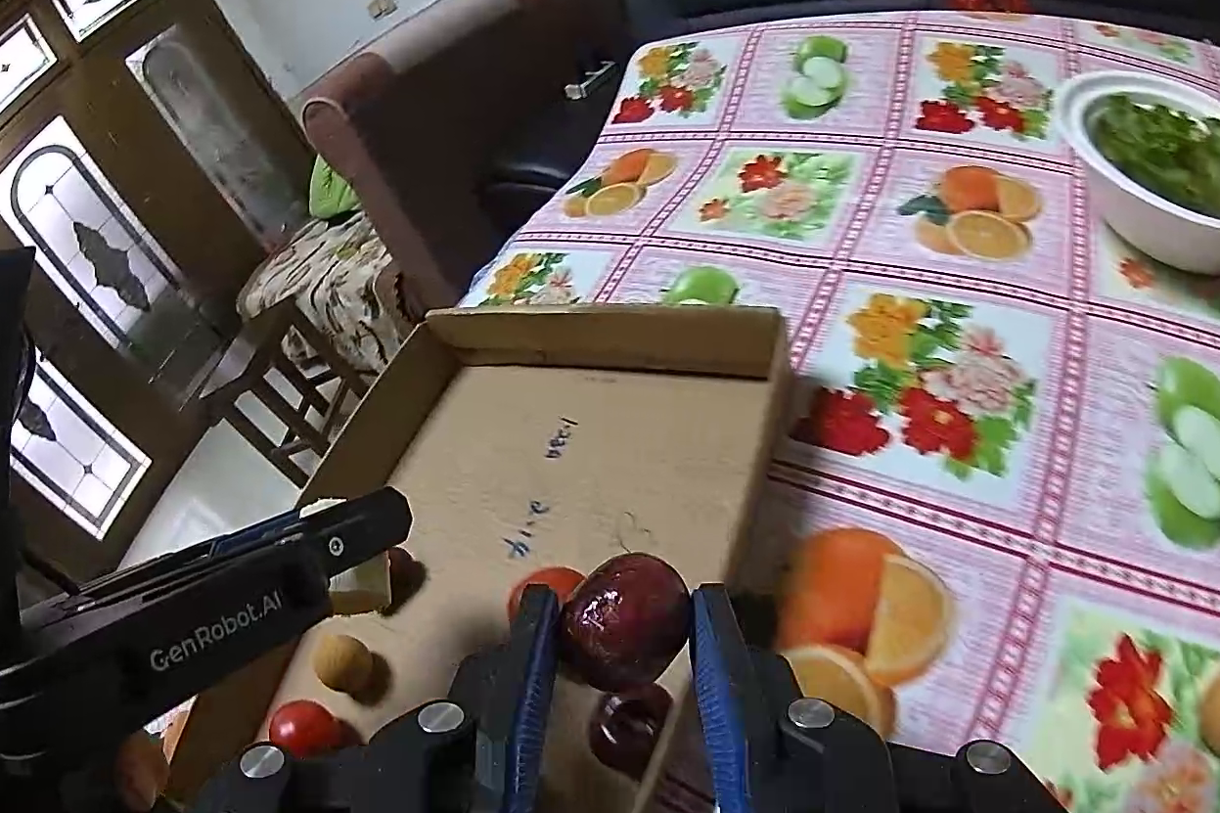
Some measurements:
**Question:** Does the green fruit at 703,284 or the red tomato at 301,725 sit farther from the camera?
**Answer:** It would be the green fruit.

**Question:** Do you know how wide the dark red round fruit at 628,619 is in millimeters?
**Answer:** It's about 23 mm across.

